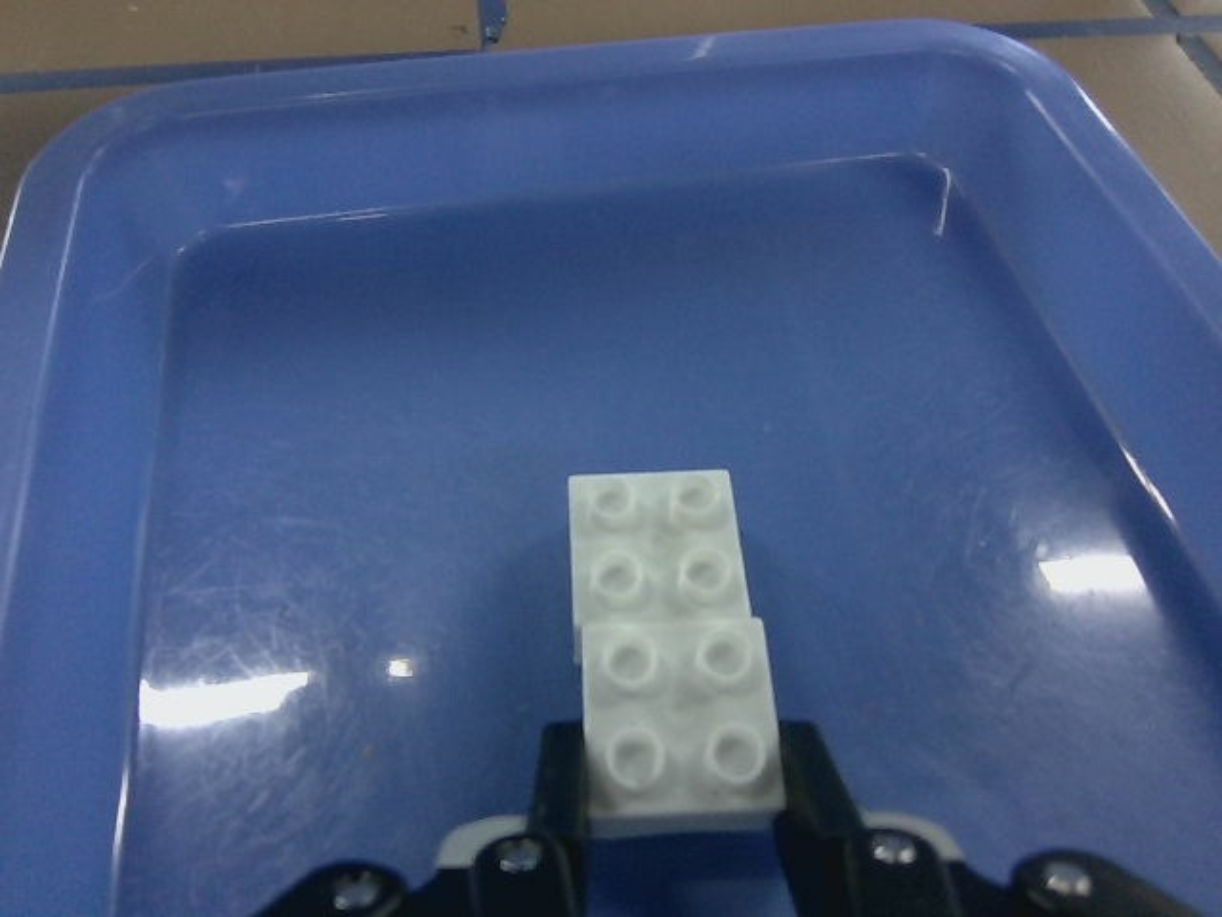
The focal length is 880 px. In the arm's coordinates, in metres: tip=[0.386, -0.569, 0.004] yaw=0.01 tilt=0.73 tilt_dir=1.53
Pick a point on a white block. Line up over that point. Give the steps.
White block: at (676, 696)
Where the gripper would land: (682, 784)
Offset right in the image ~ -0.003 m
Offset up in the image ~ 0.007 m
Image right, in the arm's axes = (cos(yaw), sin(yaw)) = (cos(0.01), sin(0.01)) = (1.000, 0.010)
Image up, in the arm's axes = (-sin(yaw), cos(yaw)) = (-0.010, 1.000)
Move = offset right * image right + offset up * image up = -0.003 * (1.000, 0.010) + 0.007 * (-0.010, 1.000) = (-0.003, 0.007) m
Goal = tip + move = (0.386, -0.569) + (-0.003, 0.007) = (0.383, -0.562) m
Length of the move = sqrt((-0.003)**2 + 0.007**2) = 0.008 m
Lined up already (within 0.02 m)? 0.008 < 0.02, so yes
